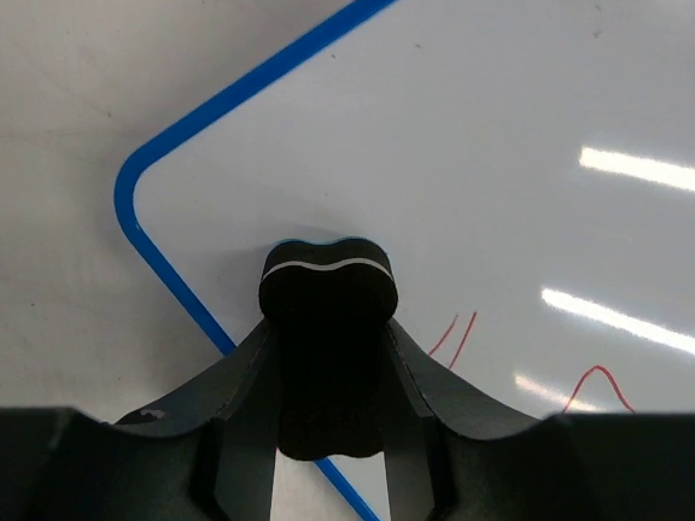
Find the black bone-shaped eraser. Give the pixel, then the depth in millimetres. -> (328,325), 134 millimeters
